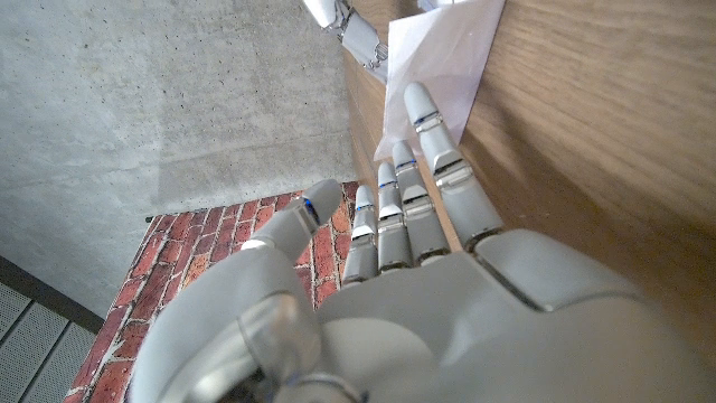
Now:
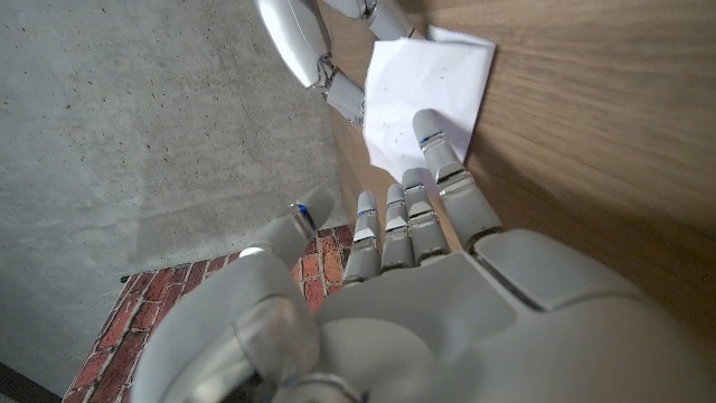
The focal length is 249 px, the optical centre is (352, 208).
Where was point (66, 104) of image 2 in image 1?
[84, 43]
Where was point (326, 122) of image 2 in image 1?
[339, 74]
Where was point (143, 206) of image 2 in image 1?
[162, 151]
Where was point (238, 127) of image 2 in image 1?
[252, 74]
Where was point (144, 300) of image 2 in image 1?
[168, 239]
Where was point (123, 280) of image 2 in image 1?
[148, 220]
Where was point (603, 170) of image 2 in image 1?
[572, 116]
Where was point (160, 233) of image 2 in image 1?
[179, 178]
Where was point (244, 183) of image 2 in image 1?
[257, 133]
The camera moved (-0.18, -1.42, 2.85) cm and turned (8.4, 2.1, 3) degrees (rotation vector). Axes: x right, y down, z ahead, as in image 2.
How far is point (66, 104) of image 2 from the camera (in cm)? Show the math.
Same point in image 1: (84, 43)
Lens distortion: small, but non-square pixels can throw off triangulation
Depth ≈ 70.0 cm
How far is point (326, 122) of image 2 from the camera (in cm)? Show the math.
Same point in image 1: (339, 74)
Lens distortion: small, but non-square pixels can throw off triangulation
Depth ≈ 87.8 cm
